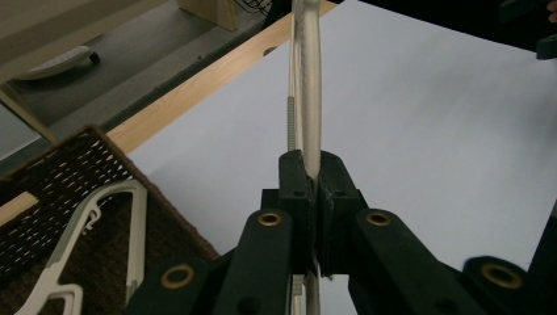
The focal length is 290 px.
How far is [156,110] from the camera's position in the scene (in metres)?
0.520

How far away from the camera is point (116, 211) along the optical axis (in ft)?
1.226

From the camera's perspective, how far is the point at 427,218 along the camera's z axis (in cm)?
34.2

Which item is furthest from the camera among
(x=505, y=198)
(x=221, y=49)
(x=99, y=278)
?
(x=221, y=49)

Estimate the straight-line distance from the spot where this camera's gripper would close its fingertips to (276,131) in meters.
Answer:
0.334

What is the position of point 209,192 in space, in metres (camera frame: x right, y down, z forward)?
(-0.094, 0.047, 0.388)

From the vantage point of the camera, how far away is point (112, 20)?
4.129ft

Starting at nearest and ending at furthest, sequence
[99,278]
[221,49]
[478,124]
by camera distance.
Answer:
[99,278]
[478,124]
[221,49]

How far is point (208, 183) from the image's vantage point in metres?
0.397

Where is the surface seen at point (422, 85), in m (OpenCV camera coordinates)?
(0.242, -0.121, 0.479)

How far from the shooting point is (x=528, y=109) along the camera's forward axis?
0.428 metres

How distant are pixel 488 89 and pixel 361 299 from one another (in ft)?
1.714

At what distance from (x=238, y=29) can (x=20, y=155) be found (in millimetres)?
1287

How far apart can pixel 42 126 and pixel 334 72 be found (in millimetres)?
1376

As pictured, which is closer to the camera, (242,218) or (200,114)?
(242,218)

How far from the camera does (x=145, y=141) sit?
475mm

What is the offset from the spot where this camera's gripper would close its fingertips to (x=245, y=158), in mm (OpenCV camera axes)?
(-59, -7, 305)

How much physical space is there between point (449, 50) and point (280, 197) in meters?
0.589

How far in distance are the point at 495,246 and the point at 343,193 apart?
337 millimetres

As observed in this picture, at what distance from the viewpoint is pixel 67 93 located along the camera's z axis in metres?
1.515

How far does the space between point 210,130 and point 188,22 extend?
5.581ft

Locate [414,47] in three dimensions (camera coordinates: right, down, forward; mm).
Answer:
(259, -210, 541)

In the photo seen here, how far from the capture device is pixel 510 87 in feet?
1.507

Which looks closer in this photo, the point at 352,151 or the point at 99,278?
the point at 99,278

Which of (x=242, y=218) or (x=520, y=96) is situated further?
(x=520, y=96)

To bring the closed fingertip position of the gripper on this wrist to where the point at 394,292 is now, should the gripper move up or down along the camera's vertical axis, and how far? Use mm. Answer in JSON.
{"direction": "down", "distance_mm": 18}

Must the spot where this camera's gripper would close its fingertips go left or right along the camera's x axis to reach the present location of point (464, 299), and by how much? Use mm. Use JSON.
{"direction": "right", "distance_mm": 23}
